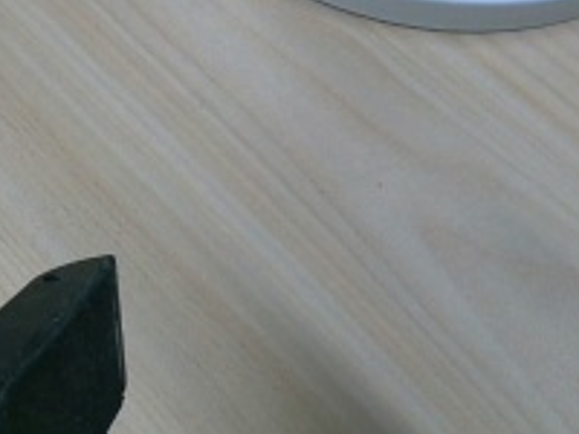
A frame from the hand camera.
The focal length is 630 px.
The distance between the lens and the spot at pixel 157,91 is 18.2 cm.
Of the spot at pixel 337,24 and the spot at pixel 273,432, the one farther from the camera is the spot at pixel 337,24.
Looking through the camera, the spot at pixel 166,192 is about 17.2 cm away.
